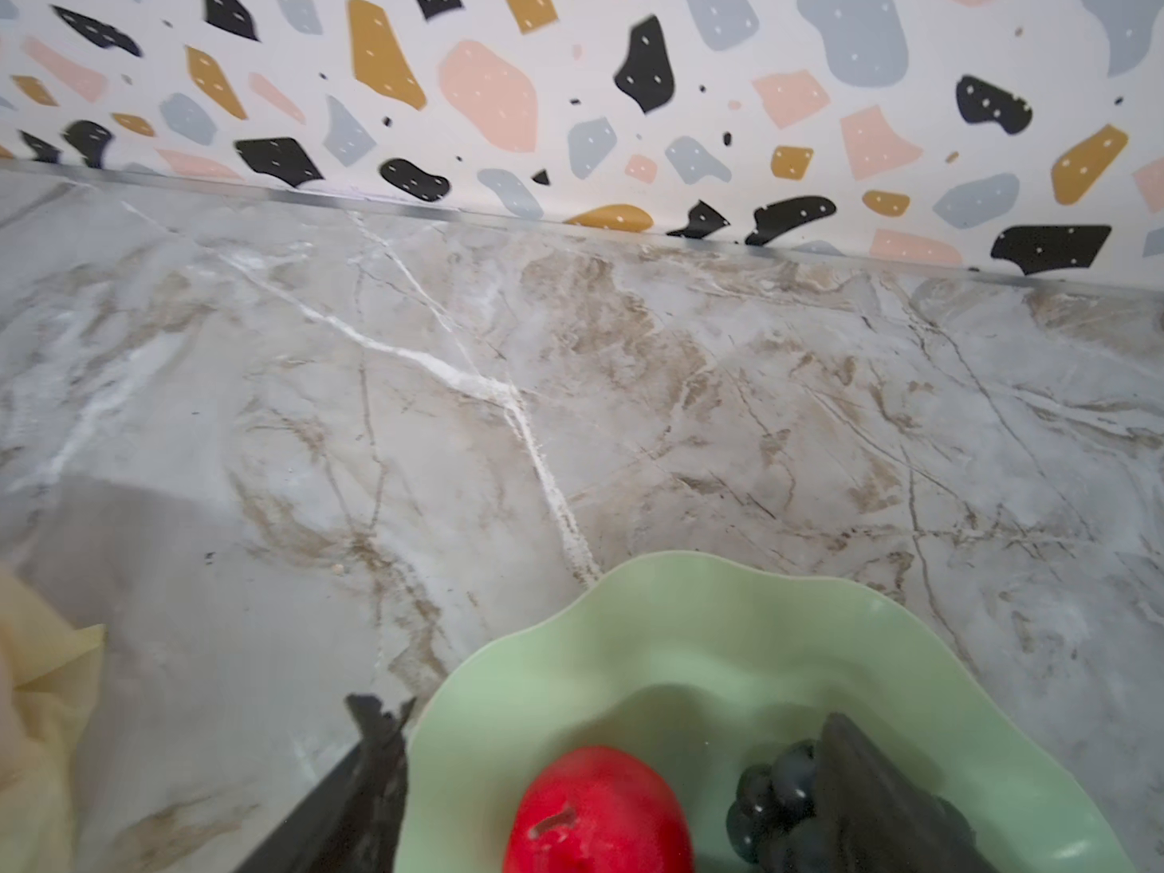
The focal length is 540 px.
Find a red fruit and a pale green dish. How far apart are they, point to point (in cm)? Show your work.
Red fruit: pixel (601, 856), depth ≈ 15.4 cm
Pale green dish: pixel (701, 660), depth ≈ 19.5 cm
Offset across the image ≈ 5.1 cm
Depth offset = 19.5 − 15.4 = 4.1 cm
Distance = √(offset across the image² + depth offset²) = √(5.1² + 4.1²) = 6.5 cm
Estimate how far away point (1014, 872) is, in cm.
15.5
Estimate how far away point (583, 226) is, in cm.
35.7
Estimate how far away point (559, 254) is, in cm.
32.8
